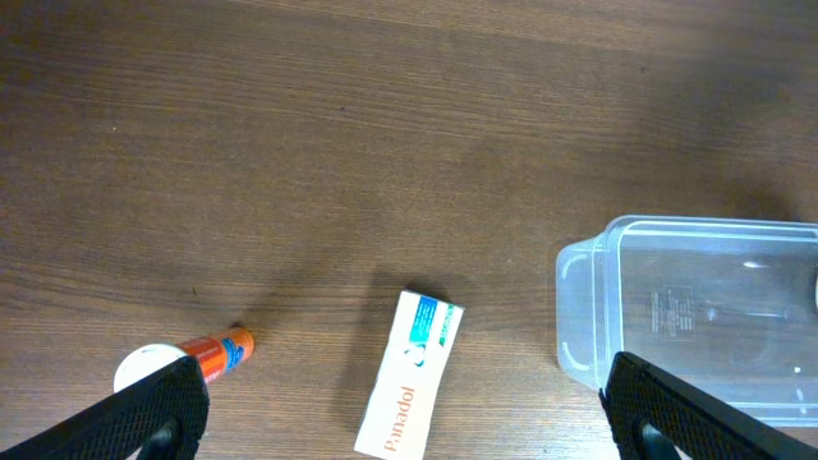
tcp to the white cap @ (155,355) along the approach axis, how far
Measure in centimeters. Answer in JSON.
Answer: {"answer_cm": 7.5}
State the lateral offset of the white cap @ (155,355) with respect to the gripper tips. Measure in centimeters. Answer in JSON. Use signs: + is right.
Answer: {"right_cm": -11.8}
